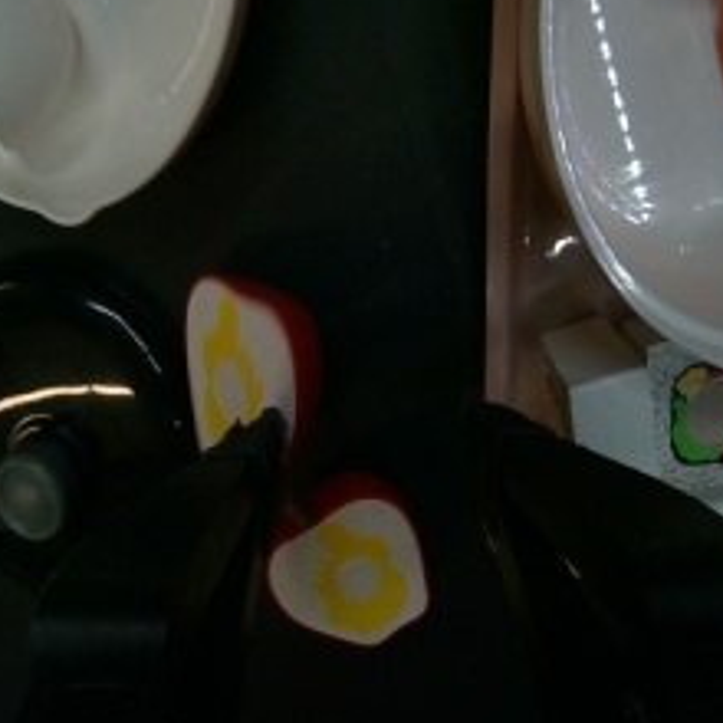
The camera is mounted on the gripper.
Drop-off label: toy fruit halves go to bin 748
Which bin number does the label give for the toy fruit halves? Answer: Bin 748
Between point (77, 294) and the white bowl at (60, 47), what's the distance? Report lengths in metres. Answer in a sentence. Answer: The segment joining point (77, 294) and the white bowl at (60, 47) has a length of 0.062 metres.
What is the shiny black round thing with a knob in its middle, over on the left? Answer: It looks like a pot lid.
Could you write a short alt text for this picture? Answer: A gripper's dark jaws reach over a black surface with two toy fruit halves and pale dishes nearby.
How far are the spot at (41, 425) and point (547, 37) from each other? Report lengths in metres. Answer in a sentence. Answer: Between the spot at (41, 425) and point (547, 37), the distance is 0.191 metres.
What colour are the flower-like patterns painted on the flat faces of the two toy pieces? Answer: The painted patterns are yellow.
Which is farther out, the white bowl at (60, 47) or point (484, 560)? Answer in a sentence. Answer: Of the white bowl at (60, 47) and point (484, 560), the one farther from the camera is point (484, 560).
